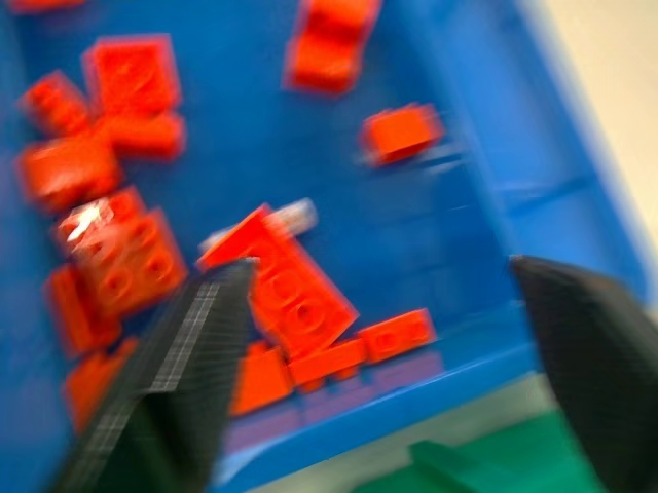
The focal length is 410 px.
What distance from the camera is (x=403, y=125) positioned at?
19.8 cm

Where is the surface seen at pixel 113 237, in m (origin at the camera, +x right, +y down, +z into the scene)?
(-0.081, -0.003, 0.156)

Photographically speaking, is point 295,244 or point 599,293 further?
point 295,244

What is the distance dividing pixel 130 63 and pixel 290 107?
7.5cm

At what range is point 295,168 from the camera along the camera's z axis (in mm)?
197

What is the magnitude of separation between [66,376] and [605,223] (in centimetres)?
21.5

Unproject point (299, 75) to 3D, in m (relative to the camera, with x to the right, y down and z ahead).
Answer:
(-0.012, -0.086, 0.202)

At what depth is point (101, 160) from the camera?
166 mm

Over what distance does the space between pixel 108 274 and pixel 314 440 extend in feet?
0.322

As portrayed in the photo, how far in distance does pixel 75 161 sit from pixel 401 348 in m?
0.154

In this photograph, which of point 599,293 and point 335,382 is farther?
point 335,382

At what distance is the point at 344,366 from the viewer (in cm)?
16.5

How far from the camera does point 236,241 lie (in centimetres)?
16.8

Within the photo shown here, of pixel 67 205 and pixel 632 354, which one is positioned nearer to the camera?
pixel 632 354

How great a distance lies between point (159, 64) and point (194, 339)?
0.544ft

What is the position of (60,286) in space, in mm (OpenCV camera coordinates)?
(-99, 15, 151)

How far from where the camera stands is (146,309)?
159mm

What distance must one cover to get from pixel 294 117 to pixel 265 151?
0.024m

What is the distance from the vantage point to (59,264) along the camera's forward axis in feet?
0.520

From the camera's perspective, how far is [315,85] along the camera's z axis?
208 mm

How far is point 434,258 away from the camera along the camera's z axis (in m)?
0.196
